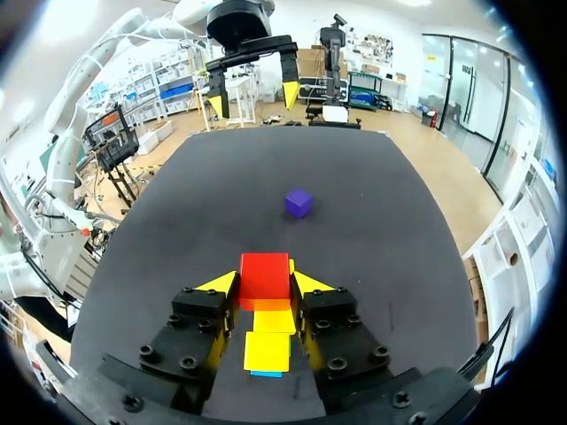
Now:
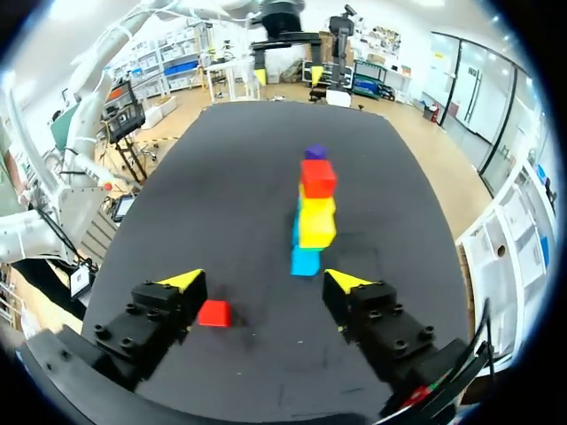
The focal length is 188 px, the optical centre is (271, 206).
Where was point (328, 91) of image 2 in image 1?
[324, 107]
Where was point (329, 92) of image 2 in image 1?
[325, 108]
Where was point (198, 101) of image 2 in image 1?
[195, 125]
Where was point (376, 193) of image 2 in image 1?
[376, 250]
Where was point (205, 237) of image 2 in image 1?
[161, 315]
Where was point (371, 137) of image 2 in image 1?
[371, 164]
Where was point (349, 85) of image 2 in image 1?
[345, 98]
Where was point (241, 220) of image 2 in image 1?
hidden
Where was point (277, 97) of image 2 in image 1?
[273, 117]
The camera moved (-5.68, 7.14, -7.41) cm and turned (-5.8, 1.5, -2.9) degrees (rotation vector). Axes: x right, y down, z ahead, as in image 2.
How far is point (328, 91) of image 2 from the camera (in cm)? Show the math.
In image 1: (324, 107)
Lens distortion: too large to triangulate
Estimated depth ≈ 200.5 cm
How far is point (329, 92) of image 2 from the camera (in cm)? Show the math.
In image 1: (325, 108)
Lens distortion: too large to triangulate
Estimated depth ≈ 200.4 cm
